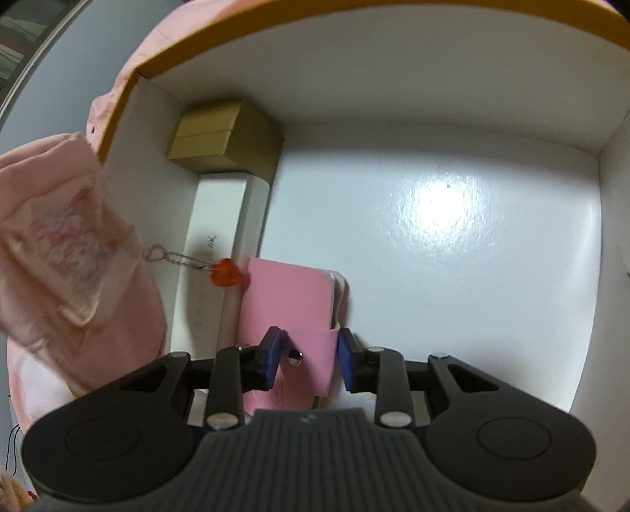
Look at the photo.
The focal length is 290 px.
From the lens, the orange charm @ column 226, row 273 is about 16.9cm away.
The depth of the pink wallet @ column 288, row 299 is 17.2cm.
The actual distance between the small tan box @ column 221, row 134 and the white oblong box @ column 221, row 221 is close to 5.7cm.
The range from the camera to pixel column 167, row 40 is 30.3cm.
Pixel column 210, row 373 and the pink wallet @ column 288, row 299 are 8.8cm apart.
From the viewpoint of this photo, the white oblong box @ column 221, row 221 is 18.9cm away.
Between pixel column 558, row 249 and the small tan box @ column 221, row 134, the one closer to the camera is pixel column 558, row 249.
